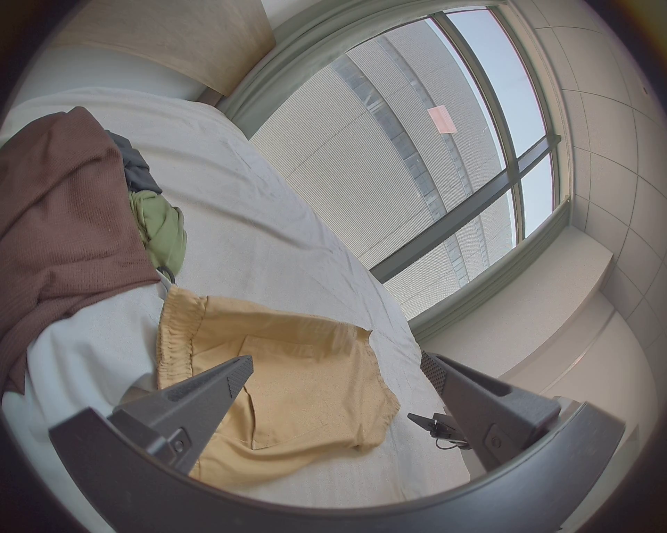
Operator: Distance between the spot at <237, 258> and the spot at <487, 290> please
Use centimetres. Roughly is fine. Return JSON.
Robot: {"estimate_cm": 226}
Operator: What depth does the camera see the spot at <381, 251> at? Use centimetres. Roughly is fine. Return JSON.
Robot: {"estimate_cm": 143}
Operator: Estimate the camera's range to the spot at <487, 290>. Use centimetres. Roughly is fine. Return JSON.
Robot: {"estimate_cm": 157}
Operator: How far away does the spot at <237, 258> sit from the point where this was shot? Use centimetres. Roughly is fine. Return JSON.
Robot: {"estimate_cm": 29}
